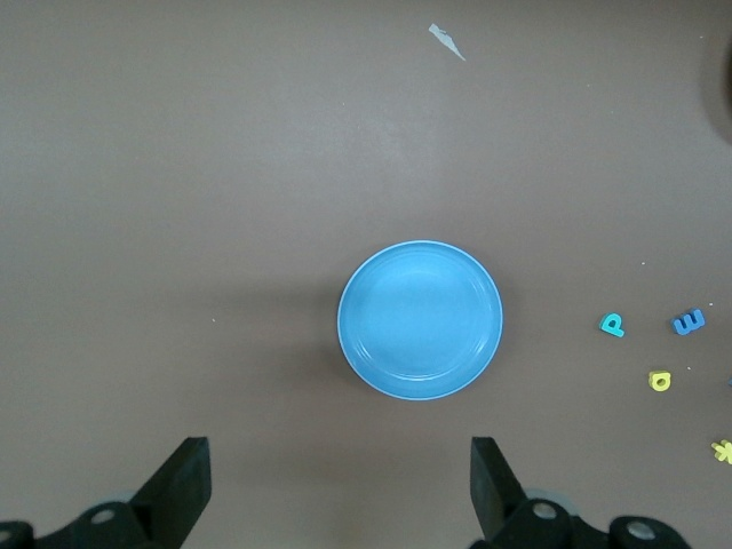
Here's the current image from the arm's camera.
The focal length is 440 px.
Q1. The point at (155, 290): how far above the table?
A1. 0 mm.

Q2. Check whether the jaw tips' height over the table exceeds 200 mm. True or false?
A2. True.

